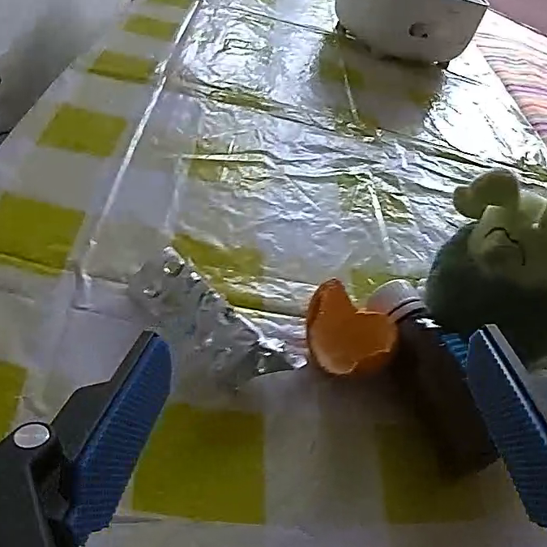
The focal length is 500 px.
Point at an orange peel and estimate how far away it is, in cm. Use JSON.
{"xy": [348, 331], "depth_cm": 23.4}
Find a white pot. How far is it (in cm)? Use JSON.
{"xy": [409, 10], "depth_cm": 59.5}
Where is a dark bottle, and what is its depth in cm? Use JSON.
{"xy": [438, 384], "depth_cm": 22.3}
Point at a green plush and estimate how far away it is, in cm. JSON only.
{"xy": [514, 271], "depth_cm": 24.9}
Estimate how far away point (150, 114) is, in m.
0.375
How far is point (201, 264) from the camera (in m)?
0.277
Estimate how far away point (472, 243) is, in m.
0.267
